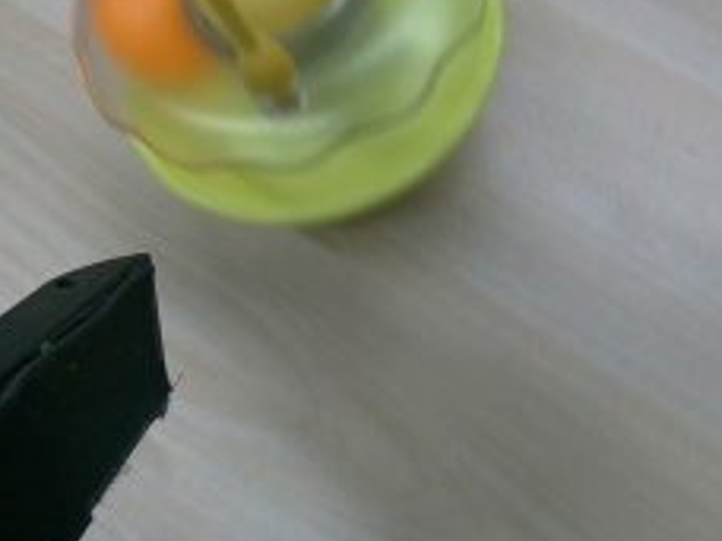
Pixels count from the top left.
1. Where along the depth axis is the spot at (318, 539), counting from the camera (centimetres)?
16.2cm.
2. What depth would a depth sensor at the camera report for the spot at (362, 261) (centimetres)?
17.5cm.
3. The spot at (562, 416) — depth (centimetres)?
16.1cm.
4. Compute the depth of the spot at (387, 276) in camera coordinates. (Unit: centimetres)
17.3cm.
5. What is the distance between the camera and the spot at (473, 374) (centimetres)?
16.5cm.
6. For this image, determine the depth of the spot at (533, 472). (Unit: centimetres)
15.9cm.
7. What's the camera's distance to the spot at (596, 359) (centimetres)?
16.2cm.
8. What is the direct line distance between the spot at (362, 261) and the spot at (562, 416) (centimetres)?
6.1cm.
